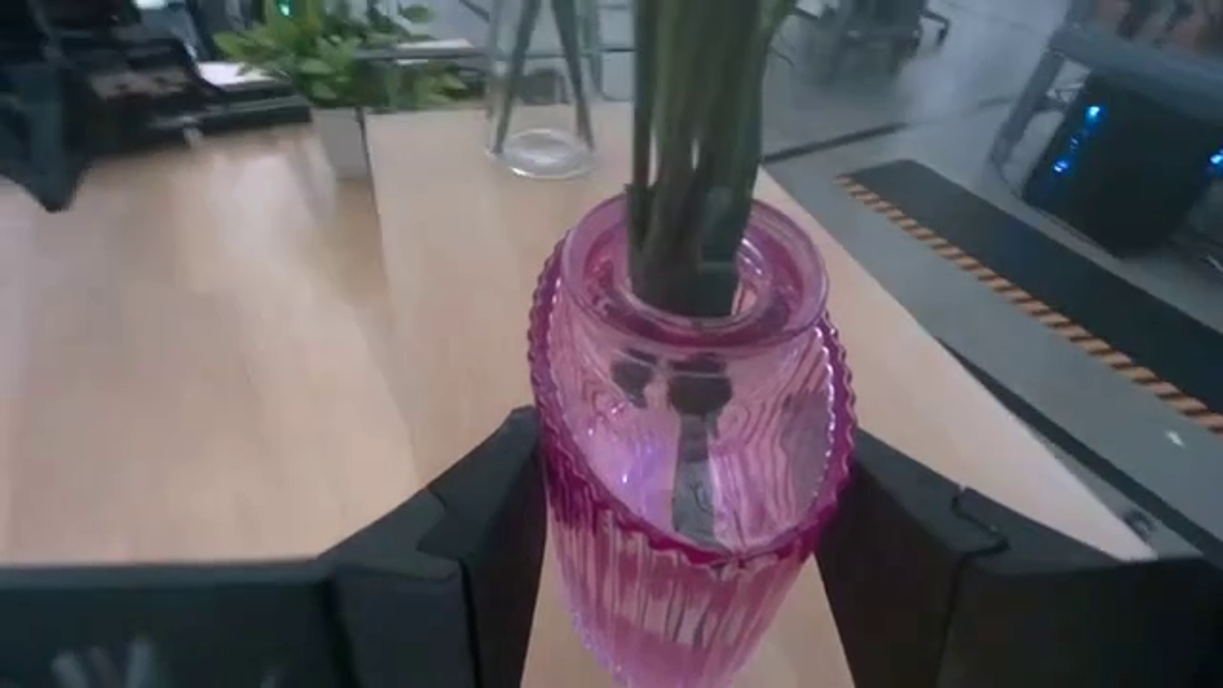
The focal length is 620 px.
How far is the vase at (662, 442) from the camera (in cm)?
8.4
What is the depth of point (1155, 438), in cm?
164.6
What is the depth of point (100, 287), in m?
0.426
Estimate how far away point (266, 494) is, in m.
0.327
